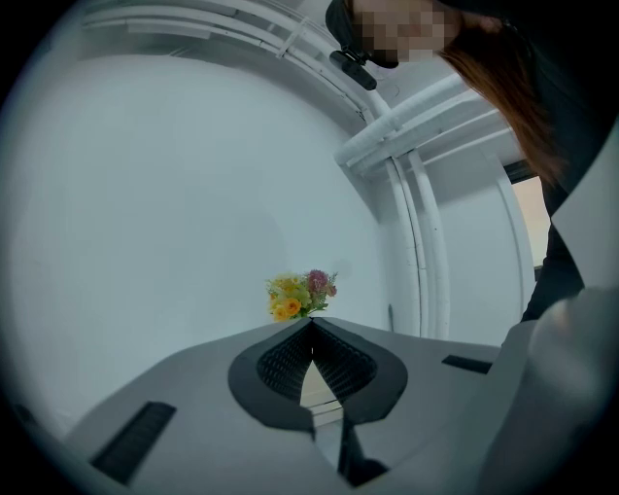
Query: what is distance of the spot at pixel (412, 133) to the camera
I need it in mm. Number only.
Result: 761
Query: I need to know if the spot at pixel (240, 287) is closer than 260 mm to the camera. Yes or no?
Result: No
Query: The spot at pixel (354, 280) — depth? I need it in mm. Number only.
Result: 918
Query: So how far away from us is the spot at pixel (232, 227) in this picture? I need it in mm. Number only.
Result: 546
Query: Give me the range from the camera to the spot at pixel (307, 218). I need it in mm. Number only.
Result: 785
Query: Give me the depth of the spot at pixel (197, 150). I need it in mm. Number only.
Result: 487
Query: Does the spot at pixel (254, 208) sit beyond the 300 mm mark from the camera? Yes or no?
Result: Yes
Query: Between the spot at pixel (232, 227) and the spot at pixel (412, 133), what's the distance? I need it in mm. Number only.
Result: 1293
